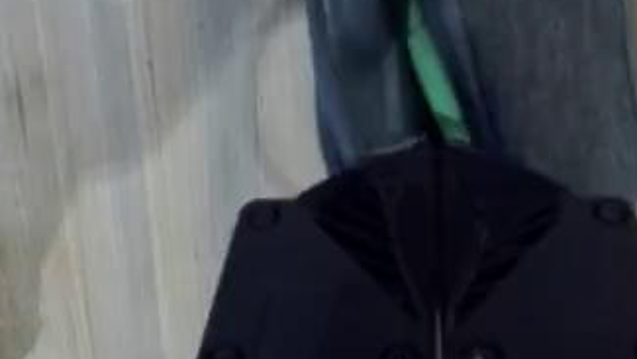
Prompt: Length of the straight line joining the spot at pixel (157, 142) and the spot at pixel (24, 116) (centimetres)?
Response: ~6.0 cm

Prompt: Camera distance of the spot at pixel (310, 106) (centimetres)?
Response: That's 28.3 cm.

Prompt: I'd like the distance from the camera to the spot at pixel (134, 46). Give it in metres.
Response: About 0.295 m from the camera.

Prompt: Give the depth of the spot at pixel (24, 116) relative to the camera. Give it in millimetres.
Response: Somewhere near 325 mm.

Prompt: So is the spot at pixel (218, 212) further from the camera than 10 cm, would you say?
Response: yes

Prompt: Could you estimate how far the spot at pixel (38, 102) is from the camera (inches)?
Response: Roughly 12.6 in from the viewpoint.

